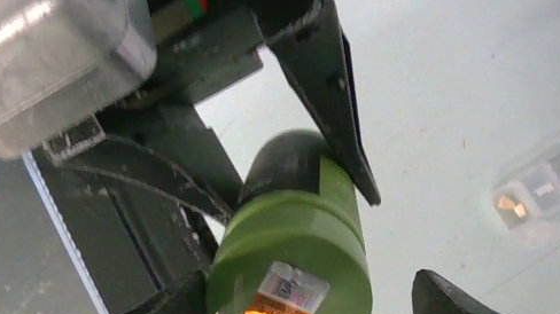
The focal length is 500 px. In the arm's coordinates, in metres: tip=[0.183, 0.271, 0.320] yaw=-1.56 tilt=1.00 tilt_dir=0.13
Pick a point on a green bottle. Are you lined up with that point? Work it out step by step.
Green bottle: pixel (288, 292)
Going straight down, the gripper lands at: (309, 277)
Gap right in the image: about -0.004 m
Gap up in the image: about -0.004 m
Image right, in the arm's axes = (cos(yaw), sin(yaw)) = (cos(-1.56), sin(-1.56)) = (0.011, -1.000)
Image up, in the arm's axes = (-sin(yaw), cos(yaw)) = (1.000, 0.011)
Move = gap right * image right + gap up * image up = -0.004 * (0.011, -1.000) + (-0.004) * (1.000, 0.011) = (-0.004, 0.004) m
New position = tip + move = (0.183, 0.271) + (-0.004, 0.004) = (0.179, 0.275) m
Distance to move = sqrt((-0.004)^2 + 0.004^2) = 0.006 m
Lined up (within 0.02 m)? 0.006 < 0.02, so yes
